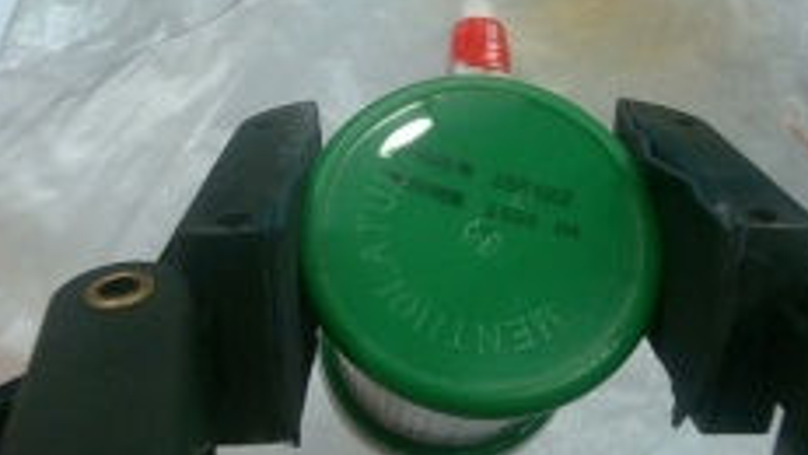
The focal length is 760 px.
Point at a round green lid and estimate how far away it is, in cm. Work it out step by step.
Location: (480, 236)
Edge pixels: (306, 248), (655, 248)
Size in pixels = 655 - 306 = 349 px
Physical size ~ 3.4 cm
Distance from the camera = focal length * physical size / size in pixels = 760 * 3.4 / 349 = 7.4 cm
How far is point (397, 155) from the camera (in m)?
0.08
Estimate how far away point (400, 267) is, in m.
0.07
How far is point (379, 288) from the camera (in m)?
0.07
